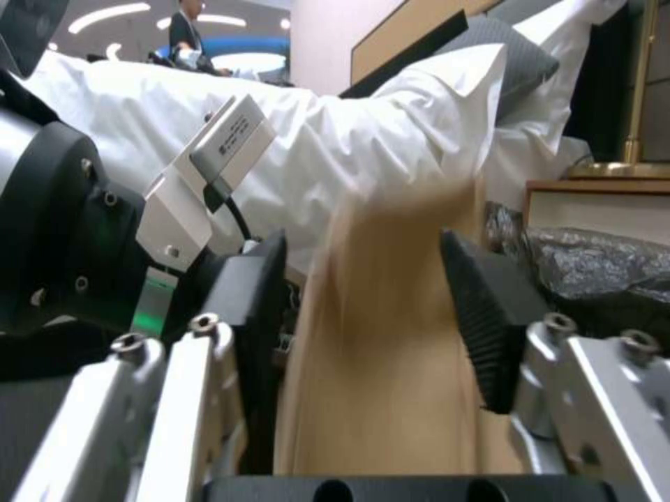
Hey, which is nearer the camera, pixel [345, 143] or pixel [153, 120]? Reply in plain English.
Pixel [153, 120] is closest.
